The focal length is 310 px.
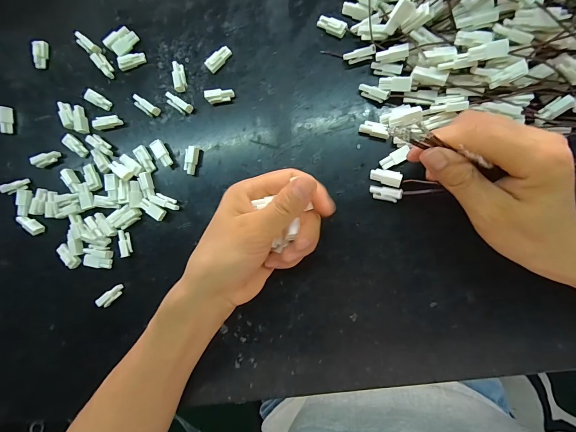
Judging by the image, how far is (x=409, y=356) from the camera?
0.834 feet

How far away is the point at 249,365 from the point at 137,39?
1.047 ft

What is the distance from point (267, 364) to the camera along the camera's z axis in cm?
27.1

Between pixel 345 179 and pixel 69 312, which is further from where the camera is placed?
pixel 69 312

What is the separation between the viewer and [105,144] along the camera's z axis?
0.291 metres

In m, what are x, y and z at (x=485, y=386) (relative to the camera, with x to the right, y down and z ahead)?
(0.256, 0.221, 0.399)

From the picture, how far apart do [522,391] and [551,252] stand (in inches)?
17.08

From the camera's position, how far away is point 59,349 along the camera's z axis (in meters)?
0.311

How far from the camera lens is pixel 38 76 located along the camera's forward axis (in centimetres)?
31.0

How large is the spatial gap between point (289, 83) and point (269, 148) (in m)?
0.061

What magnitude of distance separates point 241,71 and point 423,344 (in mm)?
285

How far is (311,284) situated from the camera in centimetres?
26.6

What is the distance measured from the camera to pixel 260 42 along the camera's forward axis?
0.909ft

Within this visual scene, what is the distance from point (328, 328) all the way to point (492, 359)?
0.431 feet

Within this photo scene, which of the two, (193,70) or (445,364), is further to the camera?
(193,70)

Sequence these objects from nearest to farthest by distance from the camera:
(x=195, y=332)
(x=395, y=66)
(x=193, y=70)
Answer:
(x=195, y=332) → (x=395, y=66) → (x=193, y=70)

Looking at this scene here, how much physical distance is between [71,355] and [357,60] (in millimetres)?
392

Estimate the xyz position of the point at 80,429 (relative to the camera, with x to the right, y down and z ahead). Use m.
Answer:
(-0.165, 0.170, 0.244)

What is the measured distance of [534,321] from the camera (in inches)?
9.30

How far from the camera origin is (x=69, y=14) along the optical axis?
305 mm

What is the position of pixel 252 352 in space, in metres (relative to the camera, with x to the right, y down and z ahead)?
(-0.032, 0.122, 0.274)

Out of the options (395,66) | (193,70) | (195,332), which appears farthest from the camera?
(193,70)

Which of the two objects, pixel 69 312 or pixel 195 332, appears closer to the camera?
pixel 195 332
